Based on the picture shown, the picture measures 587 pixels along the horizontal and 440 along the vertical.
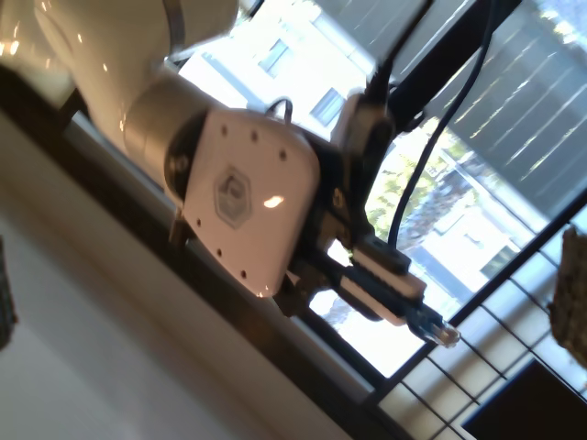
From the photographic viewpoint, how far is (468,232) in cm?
298.8

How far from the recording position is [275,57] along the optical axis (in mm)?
3012

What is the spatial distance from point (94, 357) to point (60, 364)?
0.137 m

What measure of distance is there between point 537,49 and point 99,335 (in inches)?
97.87

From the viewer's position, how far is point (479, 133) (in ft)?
9.685

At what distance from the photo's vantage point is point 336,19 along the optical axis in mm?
2890

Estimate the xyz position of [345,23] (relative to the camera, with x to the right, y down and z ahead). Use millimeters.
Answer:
(279, -1031, 2890)

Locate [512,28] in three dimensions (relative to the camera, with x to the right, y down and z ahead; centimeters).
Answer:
(109.2, -96.3, 278.3)

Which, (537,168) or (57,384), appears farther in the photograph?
(537,168)

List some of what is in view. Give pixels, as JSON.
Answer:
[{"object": "small plug", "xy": [437, 331]}]

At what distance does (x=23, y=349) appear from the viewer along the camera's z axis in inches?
88.48

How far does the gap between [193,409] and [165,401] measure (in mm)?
130

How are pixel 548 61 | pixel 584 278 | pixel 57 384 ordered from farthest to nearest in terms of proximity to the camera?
1. pixel 548 61
2. pixel 57 384
3. pixel 584 278

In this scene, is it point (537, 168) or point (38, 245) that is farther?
point (537, 168)

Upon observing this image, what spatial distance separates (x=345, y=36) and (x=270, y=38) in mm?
400

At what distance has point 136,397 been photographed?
7.899 feet

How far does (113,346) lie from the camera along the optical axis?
7.993 feet

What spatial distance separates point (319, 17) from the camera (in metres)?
2.903
